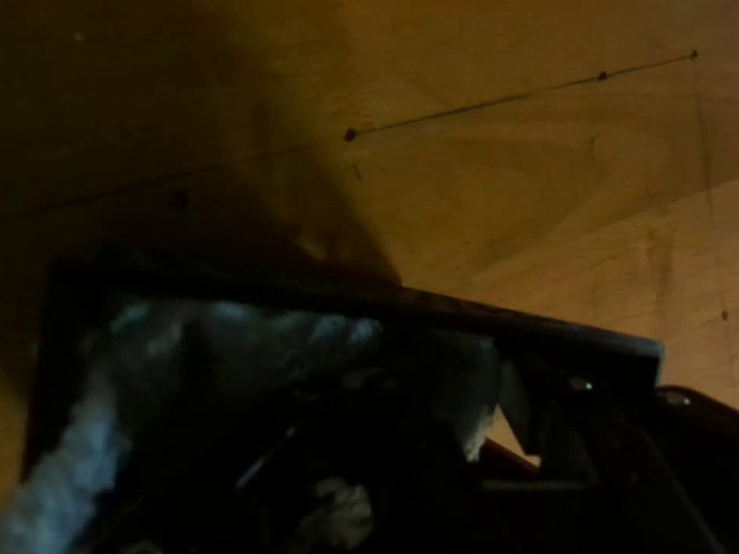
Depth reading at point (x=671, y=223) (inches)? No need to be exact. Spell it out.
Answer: thirteen inches
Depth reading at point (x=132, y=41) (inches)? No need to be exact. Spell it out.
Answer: eight inches
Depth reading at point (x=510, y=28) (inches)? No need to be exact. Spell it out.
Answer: eleven inches
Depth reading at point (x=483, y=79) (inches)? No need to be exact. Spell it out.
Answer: eleven inches
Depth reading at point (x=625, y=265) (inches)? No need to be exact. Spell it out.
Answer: twelve inches
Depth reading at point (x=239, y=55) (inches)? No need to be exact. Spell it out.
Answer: nine inches
